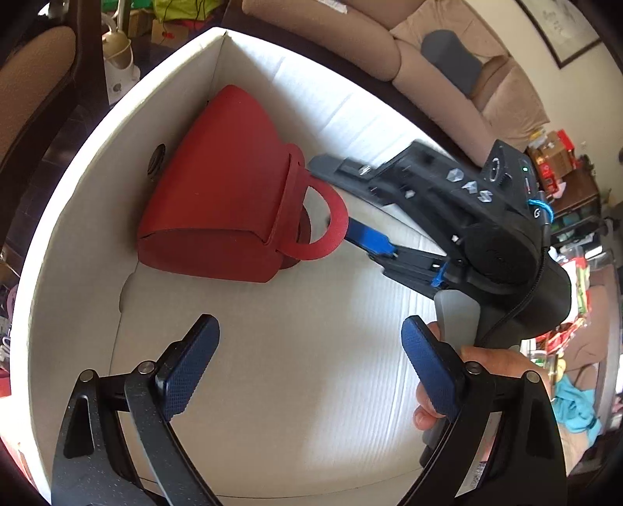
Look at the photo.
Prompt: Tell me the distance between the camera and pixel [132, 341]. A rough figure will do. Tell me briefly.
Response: About 13 centimeters.

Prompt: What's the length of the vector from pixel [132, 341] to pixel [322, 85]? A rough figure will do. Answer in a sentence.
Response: It comes to 25 centimeters.

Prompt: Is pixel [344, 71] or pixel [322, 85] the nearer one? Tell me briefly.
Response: Looks like pixel [322, 85].

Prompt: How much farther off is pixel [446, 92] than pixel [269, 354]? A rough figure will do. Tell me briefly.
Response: Roughly 55 centimeters.

